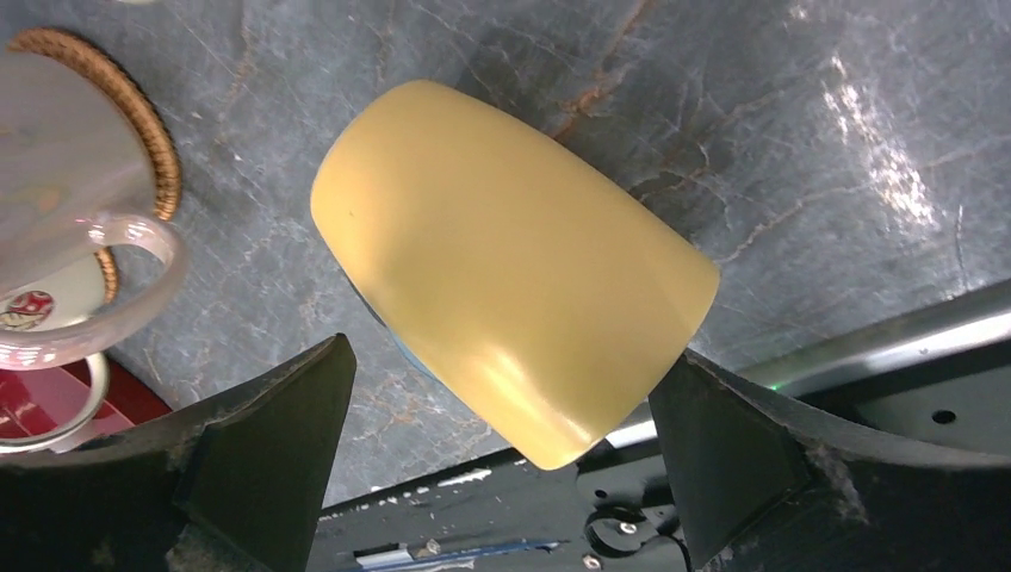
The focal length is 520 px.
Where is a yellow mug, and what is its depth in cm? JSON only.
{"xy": [513, 263], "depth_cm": 11.9}
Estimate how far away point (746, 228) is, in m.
0.169
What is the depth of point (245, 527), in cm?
8.8
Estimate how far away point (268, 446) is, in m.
0.096
